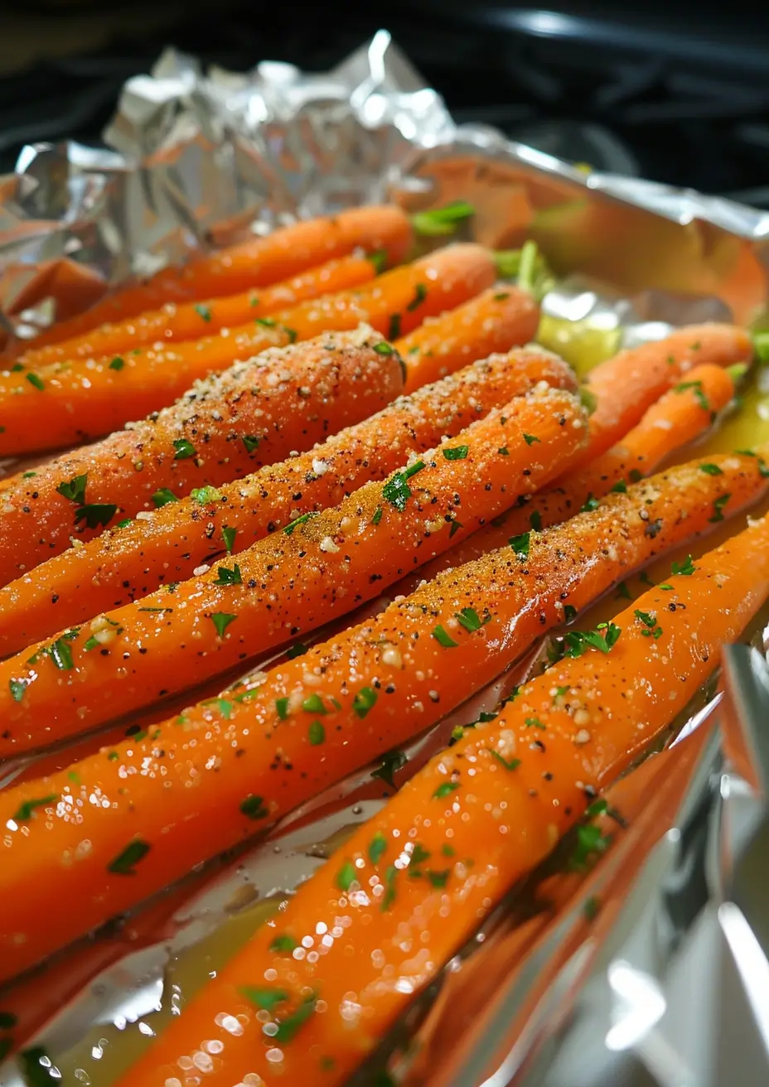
**Looking at this photo, what's the depth of the orange carrot at pixel column 250, row 263? Use cm. Just the number.**
36.3

